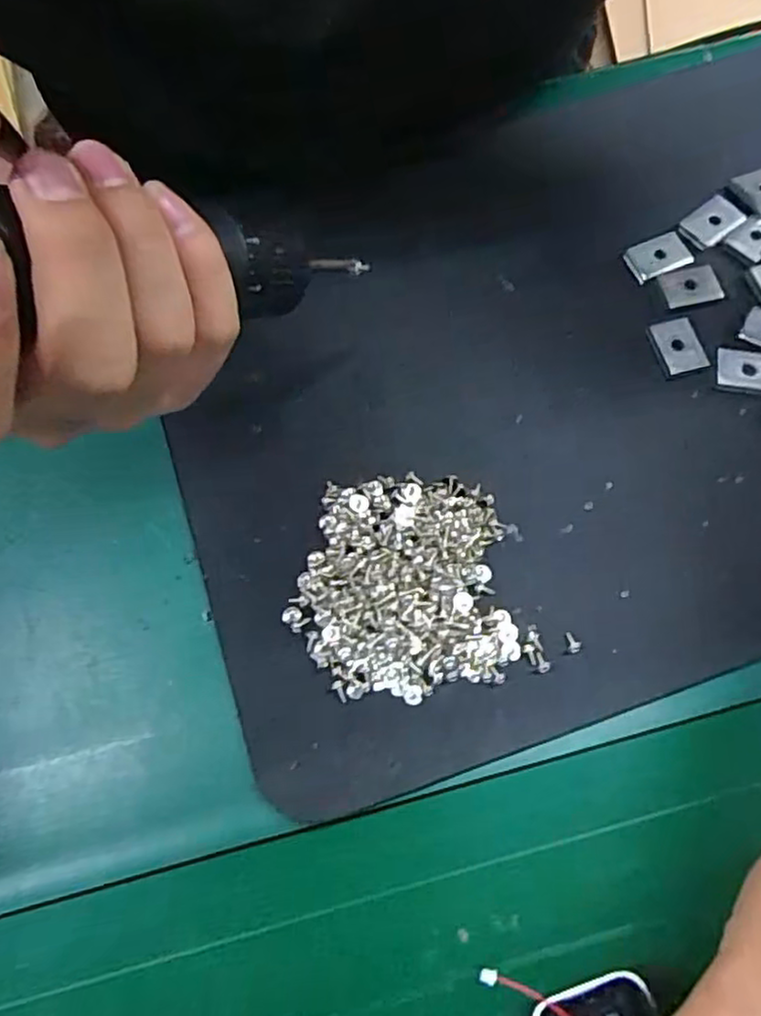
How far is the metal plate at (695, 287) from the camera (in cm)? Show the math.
Edge pixels: (661, 293), (718, 279)
Real size ~ 2.8 cm
Size in pixels = sqrt((718 - 661)**2 + (293 - 279)**2) = 59 px
Focal length ~ 680 px
Depth = focal length * real size / size in pixels = 680 * 2.8 / 59 = 32.3 cm
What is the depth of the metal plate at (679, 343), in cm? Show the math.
Edge pixels: (666, 321), (690, 373)
Real size ~ 2.7 cm
Size in pixels = sqrt((690 - 666)**2 + (373 - 321)**2) = 57 px
Depth = focal length * real size / size in pixels = 680 * 2.7 / 57 = 32.2 cm
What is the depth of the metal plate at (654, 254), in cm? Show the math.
Edge pixels: (628, 269), (686, 245)
Real size ~ 3.1 cm
Size in pixels = sqrt((686 - 628)**2 + (269 - 245)**2) = 63 px
Depth = focal length * real size / size in pixels = 680 * 3.1 / 63 = 33.5 cm
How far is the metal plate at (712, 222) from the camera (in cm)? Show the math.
Edge pixels: (689, 241), (734, 204)
Real size ~ 2.9 cm
Size in pixels = sqrt((734 - 689)**2 + (241 - 204)**2) = 58 px
Depth = focal length * real size / size in pixels = 680 * 2.9 / 58 = 34.0 cm
